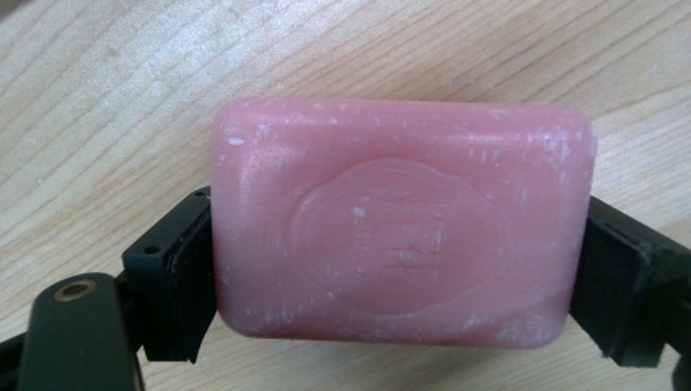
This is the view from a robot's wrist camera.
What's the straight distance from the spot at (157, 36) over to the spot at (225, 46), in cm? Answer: 1.7 centimeters
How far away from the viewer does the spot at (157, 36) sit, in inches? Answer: 3.5 inches
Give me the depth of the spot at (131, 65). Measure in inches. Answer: 3.6 inches
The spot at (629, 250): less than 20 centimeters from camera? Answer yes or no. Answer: yes
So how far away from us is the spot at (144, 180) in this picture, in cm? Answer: 10.1 centimeters
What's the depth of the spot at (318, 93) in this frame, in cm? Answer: 9.4 centimeters
